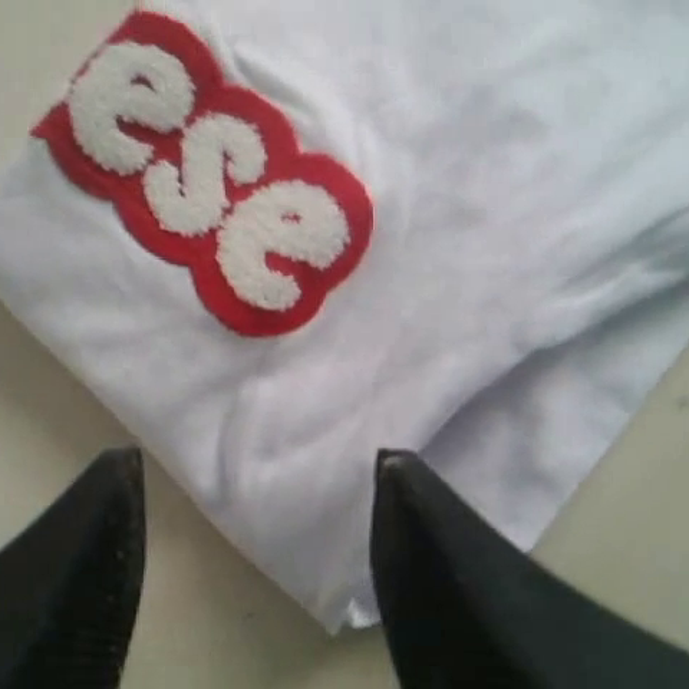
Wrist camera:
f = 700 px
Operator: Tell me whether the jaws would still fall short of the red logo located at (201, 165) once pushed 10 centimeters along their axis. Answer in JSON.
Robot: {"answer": true}
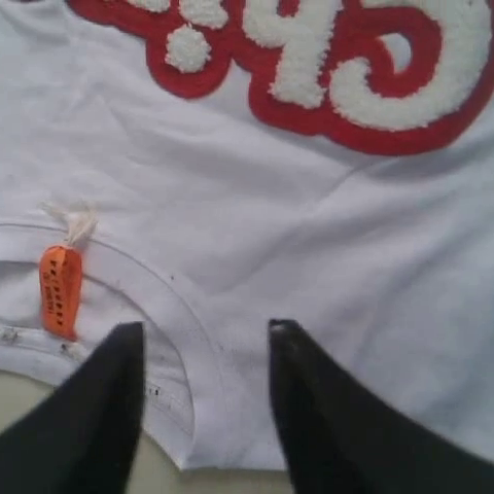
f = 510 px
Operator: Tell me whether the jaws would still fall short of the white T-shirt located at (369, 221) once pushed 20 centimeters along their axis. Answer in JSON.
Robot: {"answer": false}
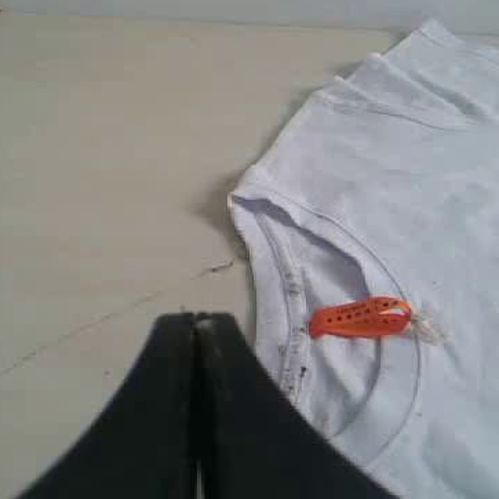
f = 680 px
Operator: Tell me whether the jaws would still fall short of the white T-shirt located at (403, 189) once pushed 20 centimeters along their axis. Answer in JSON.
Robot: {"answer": true}
